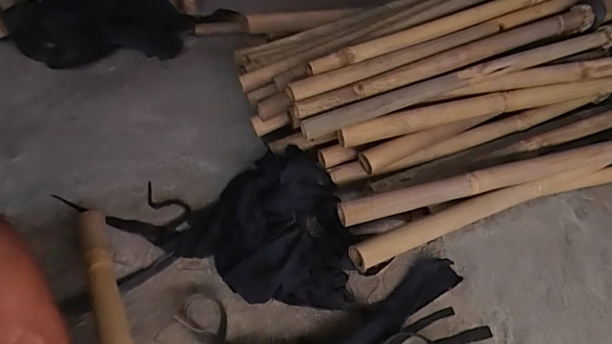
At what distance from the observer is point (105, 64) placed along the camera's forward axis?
0.979 meters

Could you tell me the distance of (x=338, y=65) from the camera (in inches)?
24.45

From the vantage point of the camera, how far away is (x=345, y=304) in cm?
54.1

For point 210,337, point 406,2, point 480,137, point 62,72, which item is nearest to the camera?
point 210,337

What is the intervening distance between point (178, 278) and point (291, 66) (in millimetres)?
370

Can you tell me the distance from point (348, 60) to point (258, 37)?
0.348 meters

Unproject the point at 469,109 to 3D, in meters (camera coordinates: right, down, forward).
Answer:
(0.252, -0.096, 0.640)

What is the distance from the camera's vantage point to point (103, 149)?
29.45 inches

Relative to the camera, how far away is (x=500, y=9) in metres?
0.693

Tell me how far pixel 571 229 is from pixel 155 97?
0.832 metres

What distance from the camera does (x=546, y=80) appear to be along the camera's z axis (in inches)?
26.46

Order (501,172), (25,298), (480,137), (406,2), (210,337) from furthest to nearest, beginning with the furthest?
(406,2), (480,137), (501,172), (210,337), (25,298)

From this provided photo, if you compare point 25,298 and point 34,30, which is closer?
point 25,298

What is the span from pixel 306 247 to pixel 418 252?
173 millimetres

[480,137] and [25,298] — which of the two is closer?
[25,298]

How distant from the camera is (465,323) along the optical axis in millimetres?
536

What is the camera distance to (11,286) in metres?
0.265

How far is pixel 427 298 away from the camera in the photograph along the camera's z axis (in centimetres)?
55.7

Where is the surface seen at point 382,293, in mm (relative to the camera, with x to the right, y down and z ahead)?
(105, 166, 563)

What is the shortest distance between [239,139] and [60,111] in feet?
1.250

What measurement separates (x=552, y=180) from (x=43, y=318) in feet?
2.141

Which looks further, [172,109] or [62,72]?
[62,72]

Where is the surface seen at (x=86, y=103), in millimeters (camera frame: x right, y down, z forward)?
(-446, -139, 865)
